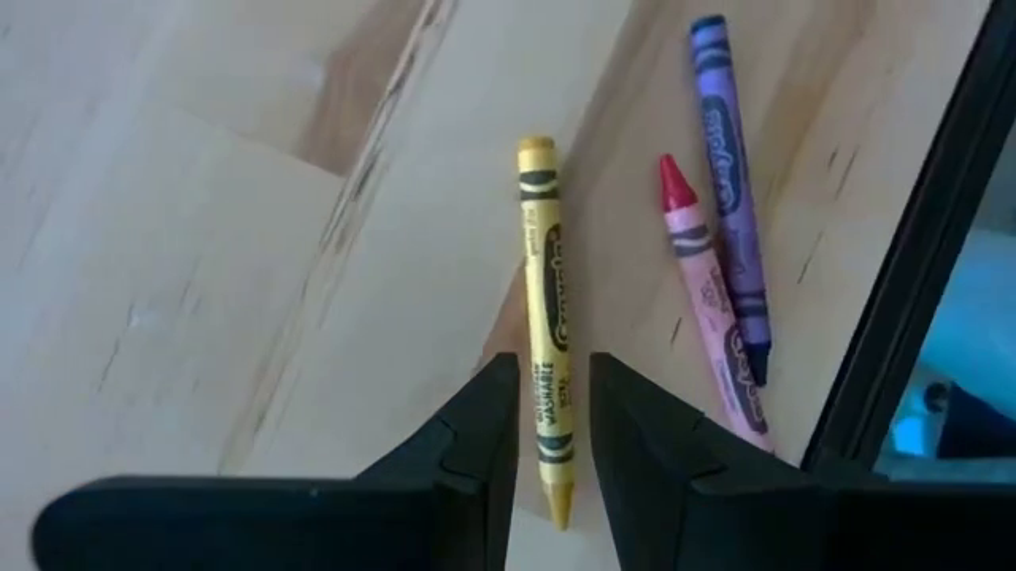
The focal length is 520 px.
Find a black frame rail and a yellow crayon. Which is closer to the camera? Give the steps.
Black frame rail: pixel (905, 270), depth ≈ 14.3 cm
Yellow crayon: pixel (543, 302), depth ≈ 11.4 cm
Comparison: 11.4 < 14.3
Closer: yellow crayon
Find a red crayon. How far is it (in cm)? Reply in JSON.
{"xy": [699, 276], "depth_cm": 12.6}
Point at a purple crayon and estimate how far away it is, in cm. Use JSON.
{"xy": [729, 176], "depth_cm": 12.5}
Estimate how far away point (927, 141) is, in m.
0.14
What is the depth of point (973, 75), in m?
0.14
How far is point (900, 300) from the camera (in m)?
0.14
